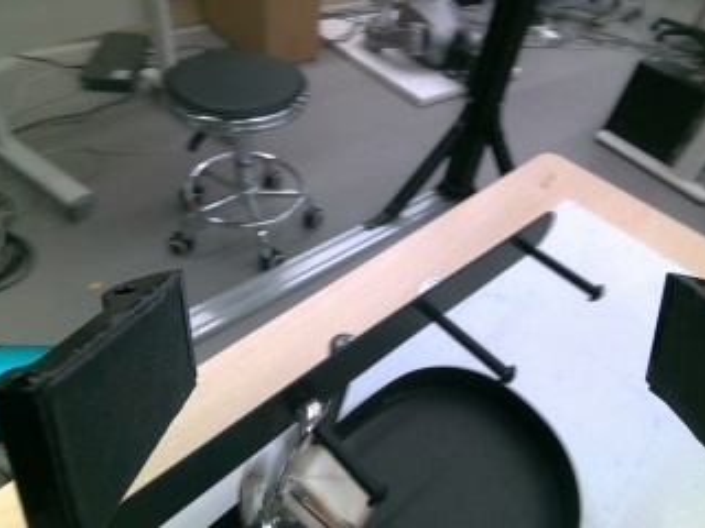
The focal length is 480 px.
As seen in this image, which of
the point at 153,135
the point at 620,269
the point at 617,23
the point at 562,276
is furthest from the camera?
the point at 617,23

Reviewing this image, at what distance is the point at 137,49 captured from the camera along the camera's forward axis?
78.62 inches

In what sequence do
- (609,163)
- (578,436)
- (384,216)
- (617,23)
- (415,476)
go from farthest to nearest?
1. (617,23)
2. (609,163)
3. (384,216)
4. (578,436)
5. (415,476)

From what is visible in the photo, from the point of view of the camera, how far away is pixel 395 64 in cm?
224.8

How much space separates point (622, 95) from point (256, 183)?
1.563 m

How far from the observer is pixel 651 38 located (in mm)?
3233

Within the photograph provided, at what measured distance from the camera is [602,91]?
245.2 cm

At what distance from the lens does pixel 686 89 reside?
1725 mm

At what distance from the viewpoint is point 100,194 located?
144.0 cm

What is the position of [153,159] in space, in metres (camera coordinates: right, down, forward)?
(-0.656, -0.345, 1.593)

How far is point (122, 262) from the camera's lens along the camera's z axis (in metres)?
1.265

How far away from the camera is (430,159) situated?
1399 mm

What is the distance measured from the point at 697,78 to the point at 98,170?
2184 mm

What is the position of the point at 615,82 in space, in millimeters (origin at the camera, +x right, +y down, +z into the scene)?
(1465, -1011, 2577)

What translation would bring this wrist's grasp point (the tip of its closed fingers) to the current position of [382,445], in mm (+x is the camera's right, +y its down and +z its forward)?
(6, 122, 224)

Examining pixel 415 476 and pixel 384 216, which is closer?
pixel 415 476

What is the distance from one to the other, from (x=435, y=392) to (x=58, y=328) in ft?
3.434

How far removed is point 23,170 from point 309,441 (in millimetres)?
1572

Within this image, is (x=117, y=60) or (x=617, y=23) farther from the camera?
(x=617, y=23)

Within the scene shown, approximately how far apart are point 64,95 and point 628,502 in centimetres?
210.8

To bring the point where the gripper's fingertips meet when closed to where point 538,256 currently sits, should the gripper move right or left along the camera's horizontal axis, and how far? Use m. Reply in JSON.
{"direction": "right", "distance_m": 0.074}

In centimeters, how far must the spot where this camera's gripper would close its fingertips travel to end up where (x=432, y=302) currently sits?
8.1

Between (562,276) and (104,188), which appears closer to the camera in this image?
(562,276)

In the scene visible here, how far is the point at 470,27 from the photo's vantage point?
7.209 feet

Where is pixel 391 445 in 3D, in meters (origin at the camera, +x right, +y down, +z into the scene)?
(0.028, 0.129, 0.336)

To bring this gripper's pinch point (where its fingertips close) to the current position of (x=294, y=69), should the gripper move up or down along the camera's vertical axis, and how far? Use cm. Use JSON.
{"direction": "up", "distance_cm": 47.6}

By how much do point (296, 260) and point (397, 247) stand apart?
2.777ft
